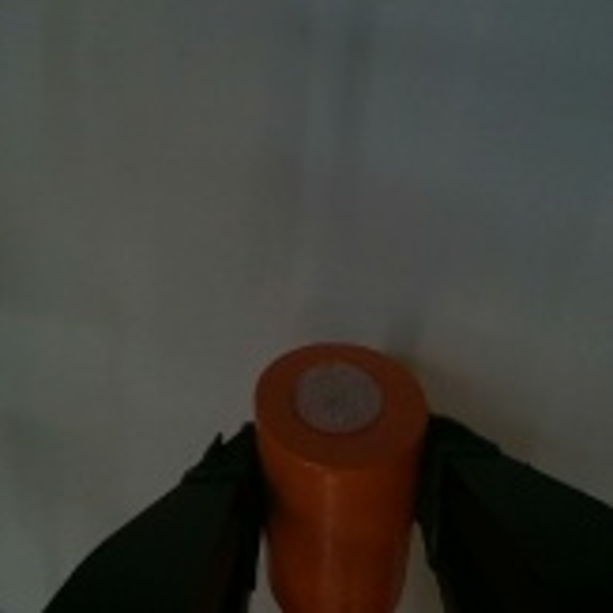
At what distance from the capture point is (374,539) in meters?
0.116

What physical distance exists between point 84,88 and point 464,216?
11.4 centimetres

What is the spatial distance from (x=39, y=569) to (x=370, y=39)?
20.0 cm

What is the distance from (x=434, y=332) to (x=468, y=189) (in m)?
0.031

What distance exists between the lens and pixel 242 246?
176mm

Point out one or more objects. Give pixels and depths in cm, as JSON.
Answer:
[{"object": "white board", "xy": [392, 159], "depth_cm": 15.8}, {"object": "orange carrot chunk", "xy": [340, 487], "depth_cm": 11.0}]

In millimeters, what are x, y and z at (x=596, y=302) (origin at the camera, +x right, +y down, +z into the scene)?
(74, -1, 151)

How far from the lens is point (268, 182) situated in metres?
0.169

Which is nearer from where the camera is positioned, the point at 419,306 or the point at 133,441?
the point at 419,306

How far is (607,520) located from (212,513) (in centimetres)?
6.2

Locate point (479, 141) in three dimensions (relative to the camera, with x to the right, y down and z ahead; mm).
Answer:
(43, -31, 150)

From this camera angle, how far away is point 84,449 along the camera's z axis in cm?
21.3

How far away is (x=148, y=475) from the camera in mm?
207

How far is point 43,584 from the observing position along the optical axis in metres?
0.237

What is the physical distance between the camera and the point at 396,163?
158 mm

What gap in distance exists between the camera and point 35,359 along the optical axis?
209 mm

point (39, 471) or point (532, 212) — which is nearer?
point (532, 212)
